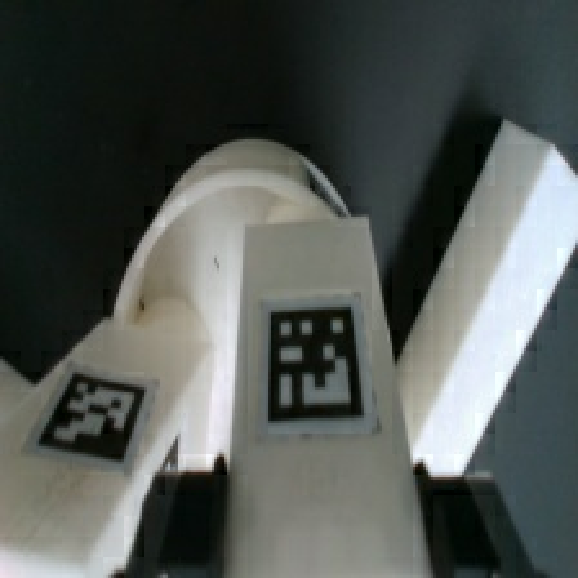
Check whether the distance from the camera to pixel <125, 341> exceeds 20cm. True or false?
false
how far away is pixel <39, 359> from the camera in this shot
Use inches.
6.5in
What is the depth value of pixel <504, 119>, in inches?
6.2in
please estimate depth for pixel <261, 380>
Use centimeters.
7.7cm
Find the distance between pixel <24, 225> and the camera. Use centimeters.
15.5cm
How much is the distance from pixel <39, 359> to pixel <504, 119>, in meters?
0.192m
